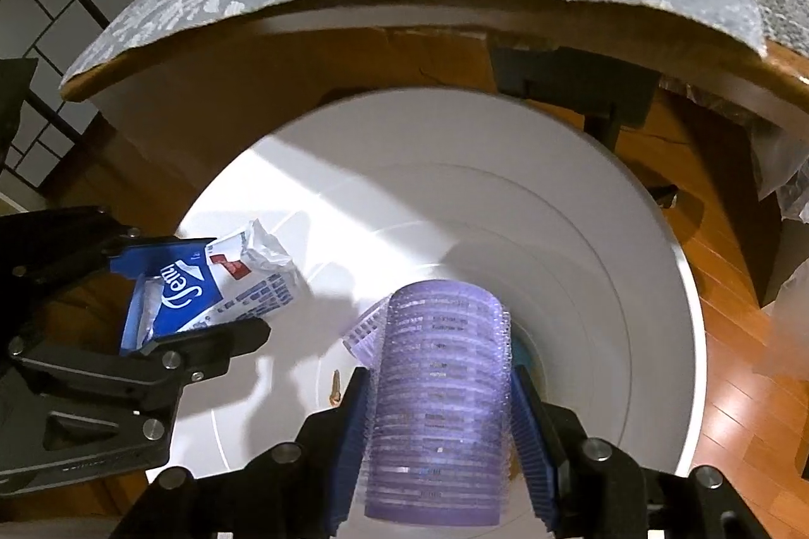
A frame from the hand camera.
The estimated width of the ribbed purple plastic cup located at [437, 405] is 0.038 m.
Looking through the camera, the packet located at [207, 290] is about 0.134 m away.
